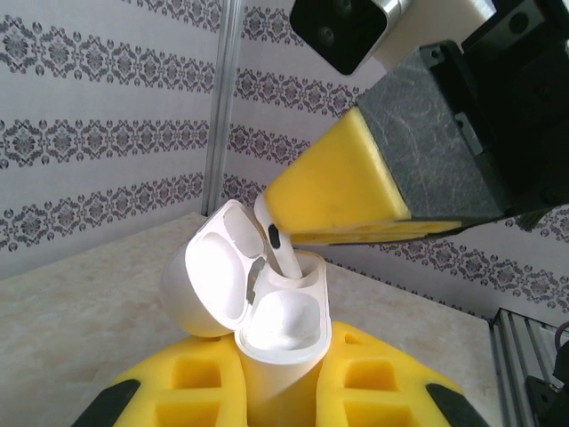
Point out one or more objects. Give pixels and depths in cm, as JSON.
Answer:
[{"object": "white charging case", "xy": [284, 325], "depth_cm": 8.4}]

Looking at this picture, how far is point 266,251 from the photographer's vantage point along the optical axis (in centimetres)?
11.1

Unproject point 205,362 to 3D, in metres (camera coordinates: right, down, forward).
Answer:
(-0.014, 0.029, 0.069)

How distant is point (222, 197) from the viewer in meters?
0.964

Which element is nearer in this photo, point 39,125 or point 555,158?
point 555,158

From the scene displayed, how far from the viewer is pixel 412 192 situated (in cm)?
9.4

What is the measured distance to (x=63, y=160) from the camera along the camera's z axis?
579 mm

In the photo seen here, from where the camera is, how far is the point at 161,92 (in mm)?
721

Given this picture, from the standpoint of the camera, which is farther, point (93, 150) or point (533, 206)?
point (93, 150)

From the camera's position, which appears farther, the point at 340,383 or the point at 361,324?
the point at 361,324

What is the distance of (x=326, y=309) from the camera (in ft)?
0.285

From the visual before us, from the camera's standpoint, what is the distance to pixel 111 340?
1.490ft

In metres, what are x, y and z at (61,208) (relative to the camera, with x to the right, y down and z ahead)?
(-0.376, -0.014, 0.601)

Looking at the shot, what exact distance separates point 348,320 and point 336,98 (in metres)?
0.468

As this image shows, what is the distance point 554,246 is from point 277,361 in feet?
2.539

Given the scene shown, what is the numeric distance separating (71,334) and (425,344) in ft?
1.706

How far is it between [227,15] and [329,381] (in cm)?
90.8

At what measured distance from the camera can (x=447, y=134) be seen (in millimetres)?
101
